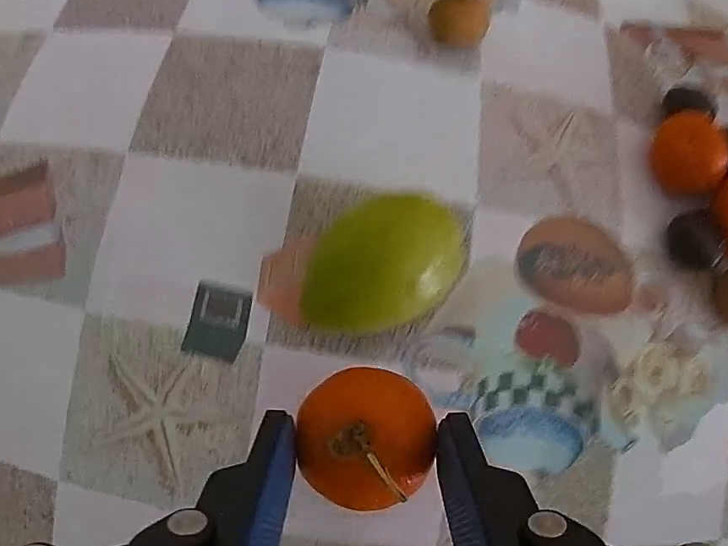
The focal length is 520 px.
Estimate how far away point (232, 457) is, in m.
0.161
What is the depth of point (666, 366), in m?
0.185
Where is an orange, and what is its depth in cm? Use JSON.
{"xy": [691, 152], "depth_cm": 18.1}
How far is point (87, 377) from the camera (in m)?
0.161
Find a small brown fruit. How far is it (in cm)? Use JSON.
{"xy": [461, 19], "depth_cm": 19.1}
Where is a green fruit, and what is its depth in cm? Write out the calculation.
Position in the image: (391, 255)
Opposite edges: (309, 263), (463, 263)
Span in the image = 463 − 309 = 154 px
True span ≈ 4.7 cm
Depth = focal length × true span / span in the image = 520 × 4.7 / 154 = 15.9 cm
